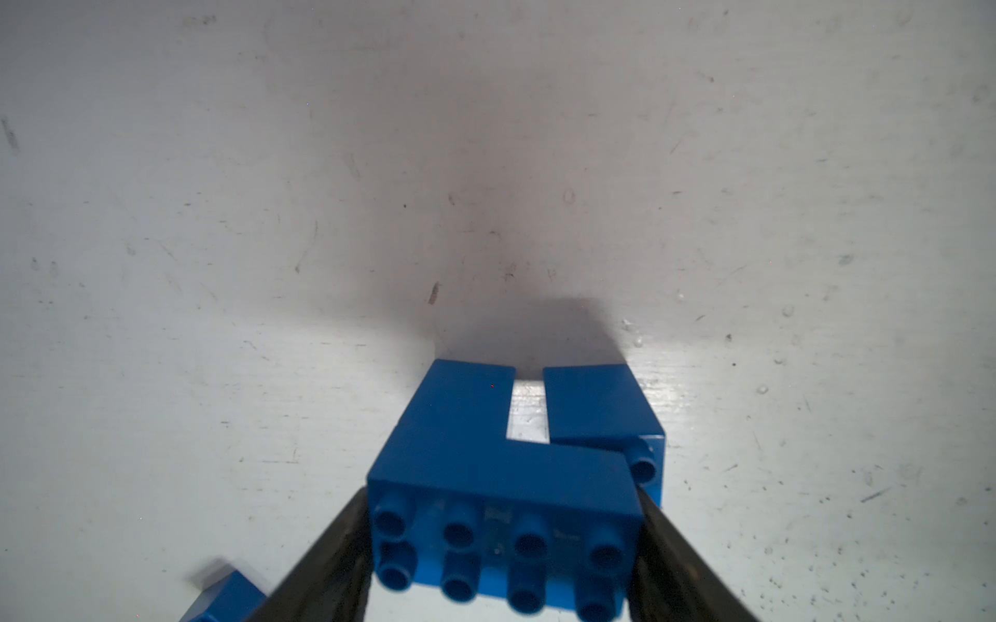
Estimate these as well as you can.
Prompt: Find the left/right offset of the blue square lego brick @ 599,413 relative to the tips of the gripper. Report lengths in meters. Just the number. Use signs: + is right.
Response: 0.031

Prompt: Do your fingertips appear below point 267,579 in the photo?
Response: no

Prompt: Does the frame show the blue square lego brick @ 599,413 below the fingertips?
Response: no

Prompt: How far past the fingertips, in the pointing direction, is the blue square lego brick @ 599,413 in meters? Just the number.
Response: 0.018

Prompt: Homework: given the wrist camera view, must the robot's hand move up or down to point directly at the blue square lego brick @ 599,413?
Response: up

